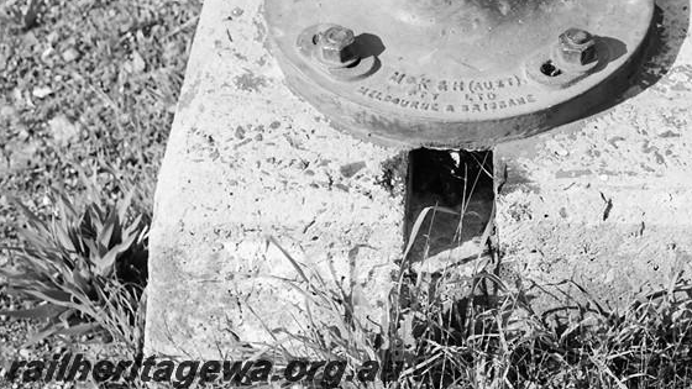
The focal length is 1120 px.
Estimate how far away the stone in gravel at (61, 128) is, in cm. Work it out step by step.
Opposite edges: (49, 130), (80, 130)
Real span ≈ 7.8 cm
Apparent span = 80 - 49 = 31 px
Distance = focal length × real span / apparent span = 1120 × 7.8 / 31 = 281.8 cm
